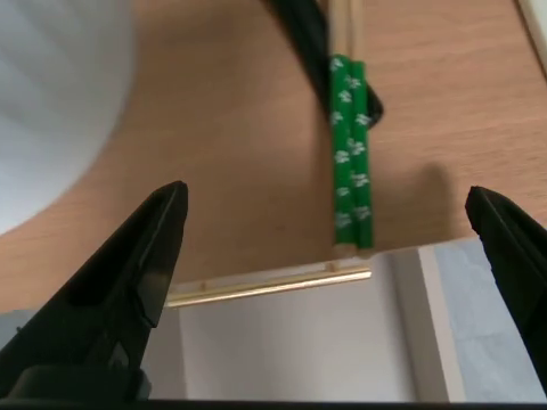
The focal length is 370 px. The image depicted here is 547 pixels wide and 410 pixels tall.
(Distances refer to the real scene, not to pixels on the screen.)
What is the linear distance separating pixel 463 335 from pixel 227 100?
0.869 meters

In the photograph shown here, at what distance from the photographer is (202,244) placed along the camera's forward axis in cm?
17.1

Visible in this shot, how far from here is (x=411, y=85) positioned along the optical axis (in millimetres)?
177

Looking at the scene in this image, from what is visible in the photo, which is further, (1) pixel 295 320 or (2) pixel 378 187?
(1) pixel 295 320

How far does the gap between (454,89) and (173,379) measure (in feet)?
1.600

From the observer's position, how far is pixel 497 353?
813mm

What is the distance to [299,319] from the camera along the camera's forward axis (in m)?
0.562

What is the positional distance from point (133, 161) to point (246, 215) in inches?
2.32

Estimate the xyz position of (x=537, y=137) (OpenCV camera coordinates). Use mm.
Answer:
(126, -32, 166)

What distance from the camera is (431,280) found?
0.447 metres

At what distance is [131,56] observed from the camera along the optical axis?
0.607 feet

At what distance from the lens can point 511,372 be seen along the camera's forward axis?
0.805m

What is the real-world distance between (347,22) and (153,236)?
5.75 inches

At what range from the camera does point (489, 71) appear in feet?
0.566

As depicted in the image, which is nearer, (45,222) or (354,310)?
(45,222)

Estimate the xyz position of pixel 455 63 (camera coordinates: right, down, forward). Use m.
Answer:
(0.089, -0.070, 0.175)
